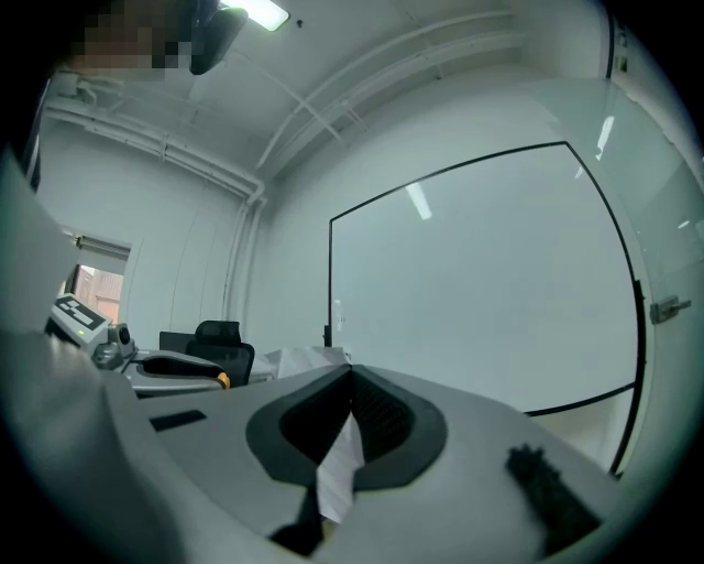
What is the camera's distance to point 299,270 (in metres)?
1.508

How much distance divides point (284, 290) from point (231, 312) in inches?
28.52

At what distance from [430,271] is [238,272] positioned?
6.705 feet

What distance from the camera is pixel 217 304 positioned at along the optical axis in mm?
1489

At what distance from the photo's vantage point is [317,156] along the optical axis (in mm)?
1882

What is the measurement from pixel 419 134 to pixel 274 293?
6.663ft

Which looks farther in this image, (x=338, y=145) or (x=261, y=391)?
(x=338, y=145)

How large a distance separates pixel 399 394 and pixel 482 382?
20.54 inches

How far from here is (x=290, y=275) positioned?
1574mm

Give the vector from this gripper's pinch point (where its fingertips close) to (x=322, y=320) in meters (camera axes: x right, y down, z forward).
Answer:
(-0.227, 0.226, 1.106)

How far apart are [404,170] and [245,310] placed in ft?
6.948

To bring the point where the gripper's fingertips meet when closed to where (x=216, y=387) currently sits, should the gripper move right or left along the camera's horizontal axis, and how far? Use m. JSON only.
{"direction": "left", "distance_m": 0.124}

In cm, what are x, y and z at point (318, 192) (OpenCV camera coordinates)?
(-38.0, -96.3, 162.2)

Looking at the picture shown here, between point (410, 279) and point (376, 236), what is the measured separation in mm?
245

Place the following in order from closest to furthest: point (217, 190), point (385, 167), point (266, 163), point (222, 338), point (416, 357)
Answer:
1. point (416, 357)
2. point (222, 338)
3. point (385, 167)
4. point (217, 190)
5. point (266, 163)

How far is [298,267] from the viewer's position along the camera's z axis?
1.525 m

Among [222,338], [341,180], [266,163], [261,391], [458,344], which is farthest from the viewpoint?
[266,163]

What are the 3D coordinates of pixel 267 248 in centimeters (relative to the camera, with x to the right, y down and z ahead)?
(-115.2, -45.8, 205.2)

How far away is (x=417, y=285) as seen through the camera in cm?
55.2

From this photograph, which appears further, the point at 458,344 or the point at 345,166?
the point at 345,166

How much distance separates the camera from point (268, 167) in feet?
6.517

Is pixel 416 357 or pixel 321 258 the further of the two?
pixel 321 258

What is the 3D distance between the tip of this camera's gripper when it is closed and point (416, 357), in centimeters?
49.5

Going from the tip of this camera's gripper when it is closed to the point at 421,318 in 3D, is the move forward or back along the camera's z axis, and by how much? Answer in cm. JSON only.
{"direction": "forward", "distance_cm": 41.5}

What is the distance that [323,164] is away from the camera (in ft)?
5.644

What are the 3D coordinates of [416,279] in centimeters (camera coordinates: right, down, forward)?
(21.7, -1.2, 55.8)

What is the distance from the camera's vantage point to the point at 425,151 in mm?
976
